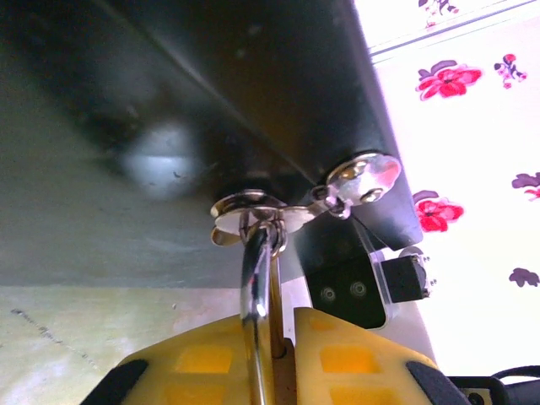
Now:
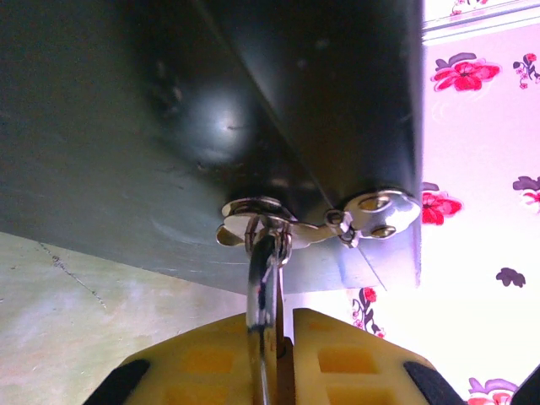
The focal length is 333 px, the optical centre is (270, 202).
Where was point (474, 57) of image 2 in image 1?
[455, 64]
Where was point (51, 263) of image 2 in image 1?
[38, 335]
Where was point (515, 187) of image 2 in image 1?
[514, 186]
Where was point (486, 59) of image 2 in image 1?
[467, 64]
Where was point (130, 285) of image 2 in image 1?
[121, 342]
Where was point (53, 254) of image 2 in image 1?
[40, 325]
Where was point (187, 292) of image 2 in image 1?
hidden
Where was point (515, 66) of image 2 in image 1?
[497, 67]
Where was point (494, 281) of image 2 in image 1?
[508, 282]
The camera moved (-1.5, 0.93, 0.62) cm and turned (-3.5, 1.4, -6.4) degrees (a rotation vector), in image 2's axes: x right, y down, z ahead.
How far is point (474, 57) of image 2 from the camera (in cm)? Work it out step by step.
In image 1: (455, 64)
Lens distortion: small
Corrected for the turn = (455, 64) rotated by (3.5, -1.4, 6.4) degrees = (465, 63)
Disparity in x = 465 - 474 = -9 px, too small to triangulate
Estimated depth ≈ 65.9 cm
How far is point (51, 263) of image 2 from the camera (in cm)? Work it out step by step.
In image 1: (38, 335)
Lens distortion: small
Corrected for the turn = (38, 335) rotated by (3.5, -1.4, 6.4) degrees = (18, 287)
Disparity in x = 18 - 51 = -33 px
Pixels from centre = 18 - 270 = -252 px
Depth = (focal length × move right - pixels from centre × move ahead) / disparity = (333 × (-1.5) - (-252) × 0.62) / (-33) = (-499.5 - (-156.24)) / (-33) = -343.26 / (-33) = 10.4 cm
